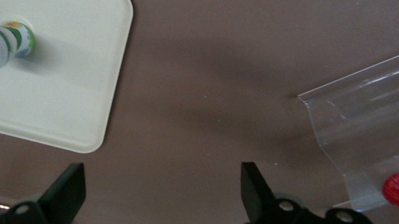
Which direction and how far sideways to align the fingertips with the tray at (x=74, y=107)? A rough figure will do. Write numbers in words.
Left: one hundred fifty-eight millimetres.
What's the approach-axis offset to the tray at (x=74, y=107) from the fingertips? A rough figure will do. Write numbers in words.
Two hundred fifty-eight millimetres.
